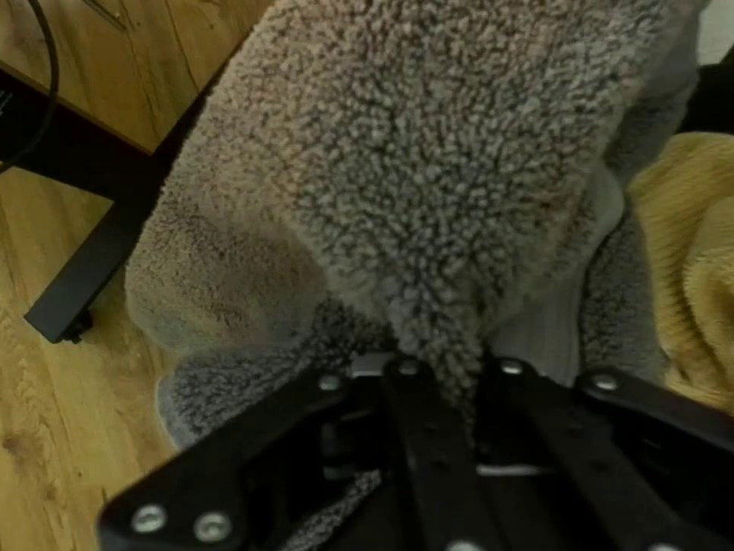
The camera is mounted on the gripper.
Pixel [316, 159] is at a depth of 12.3 centimeters.
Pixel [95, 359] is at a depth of 91.8 centimeters.
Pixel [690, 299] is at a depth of 32.9 centimeters.
